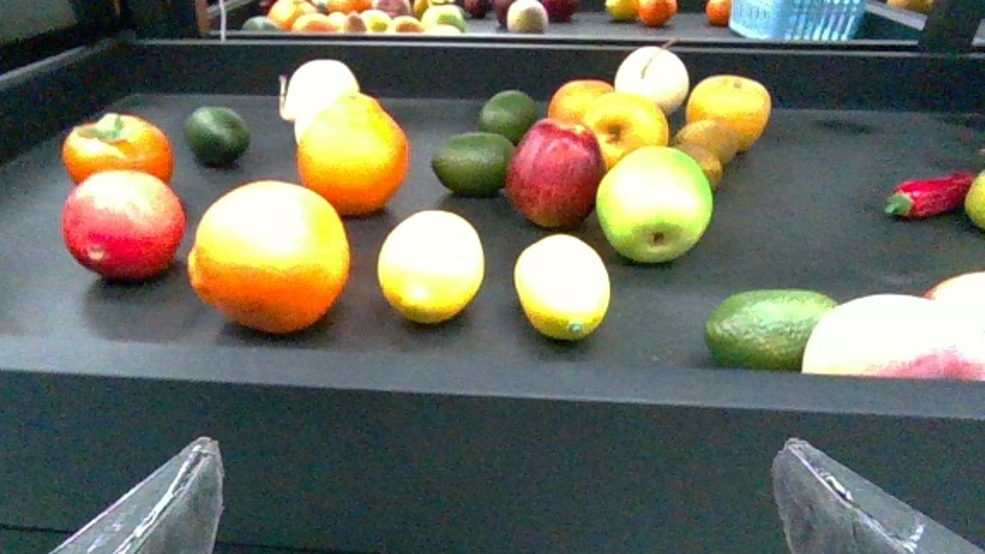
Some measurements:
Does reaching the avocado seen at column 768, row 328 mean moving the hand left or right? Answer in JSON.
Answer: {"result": "right"}
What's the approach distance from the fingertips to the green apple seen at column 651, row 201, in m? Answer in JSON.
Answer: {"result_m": 0.394}
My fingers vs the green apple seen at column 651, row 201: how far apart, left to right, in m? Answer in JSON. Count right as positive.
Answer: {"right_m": 0.147}
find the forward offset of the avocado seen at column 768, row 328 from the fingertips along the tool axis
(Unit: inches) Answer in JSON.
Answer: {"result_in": 9.6}
